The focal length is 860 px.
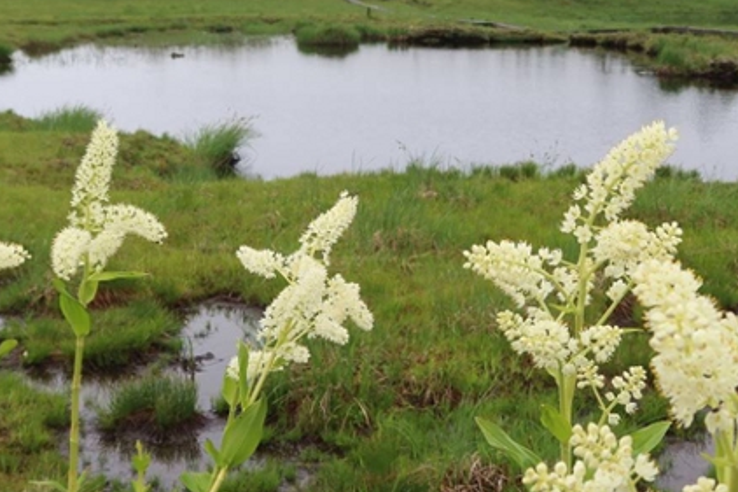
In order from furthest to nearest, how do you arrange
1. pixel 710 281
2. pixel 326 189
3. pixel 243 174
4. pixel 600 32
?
pixel 600 32
pixel 243 174
pixel 326 189
pixel 710 281

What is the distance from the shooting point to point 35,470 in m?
5.85

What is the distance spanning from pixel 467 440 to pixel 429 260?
13.1ft

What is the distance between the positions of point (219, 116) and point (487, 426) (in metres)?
23.3

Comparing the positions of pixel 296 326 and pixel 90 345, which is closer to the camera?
pixel 296 326

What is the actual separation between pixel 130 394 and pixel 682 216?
7.38 metres

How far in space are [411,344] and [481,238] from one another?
3367mm

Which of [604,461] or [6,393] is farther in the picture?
[6,393]

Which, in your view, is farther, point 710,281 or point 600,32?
point 600,32

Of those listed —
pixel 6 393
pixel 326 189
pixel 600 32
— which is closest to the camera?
pixel 6 393

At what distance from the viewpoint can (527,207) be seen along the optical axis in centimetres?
1241

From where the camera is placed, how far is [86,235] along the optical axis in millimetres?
2676

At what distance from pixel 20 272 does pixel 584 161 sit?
1236 centimetres

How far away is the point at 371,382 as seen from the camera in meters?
6.88

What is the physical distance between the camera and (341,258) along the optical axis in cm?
969

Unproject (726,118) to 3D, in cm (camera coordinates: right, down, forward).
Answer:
(1044, -372, 2473)

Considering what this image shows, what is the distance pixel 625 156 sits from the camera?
103 inches

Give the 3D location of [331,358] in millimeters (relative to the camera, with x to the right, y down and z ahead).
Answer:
(-300, 917, 7063)

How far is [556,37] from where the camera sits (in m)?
51.2

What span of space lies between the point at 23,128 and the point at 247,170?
496cm

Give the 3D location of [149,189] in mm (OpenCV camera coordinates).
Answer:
(-3375, -855, 13670)

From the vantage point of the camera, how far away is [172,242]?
10.7m

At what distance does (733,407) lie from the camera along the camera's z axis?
1.61 m
